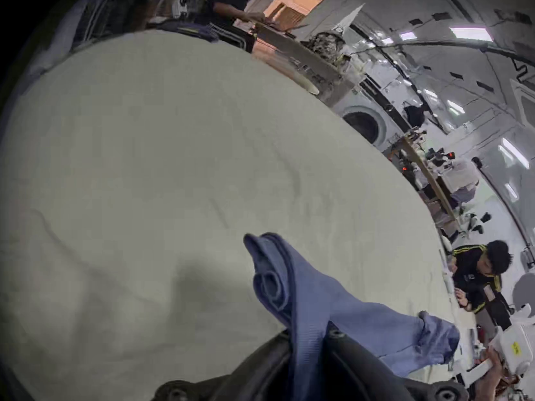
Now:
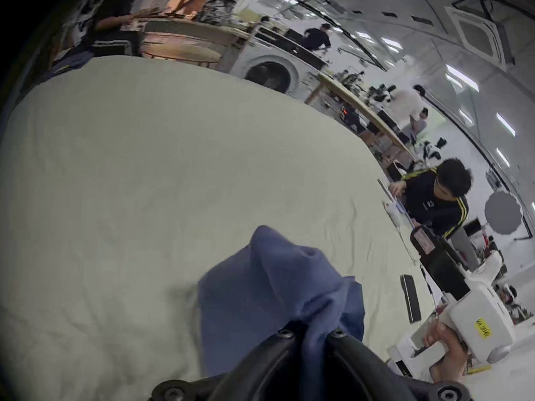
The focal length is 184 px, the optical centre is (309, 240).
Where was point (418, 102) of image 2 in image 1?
[475, 175]
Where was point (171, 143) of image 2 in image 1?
[344, 188]
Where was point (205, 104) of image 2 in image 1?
[348, 154]
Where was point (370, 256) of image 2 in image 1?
[436, 314]
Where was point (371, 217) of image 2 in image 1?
[437, 283]
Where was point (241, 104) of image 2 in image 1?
[366, 161]
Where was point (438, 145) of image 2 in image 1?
[483, 219]
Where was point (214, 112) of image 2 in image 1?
[357, 166]
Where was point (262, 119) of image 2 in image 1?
[381, 182]
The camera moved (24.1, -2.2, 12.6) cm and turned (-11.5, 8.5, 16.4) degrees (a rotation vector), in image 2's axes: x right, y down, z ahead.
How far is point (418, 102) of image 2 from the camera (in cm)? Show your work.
Match in image 1: (475, 175)
Lens distortion: too large to triangulate
Estimated depth ≈ 198.4 cm
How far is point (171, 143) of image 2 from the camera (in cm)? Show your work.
Match in image 1: (344, 188)
Lens distortion: too large to triangulate
Estimated depth ≈ 25.9 cm
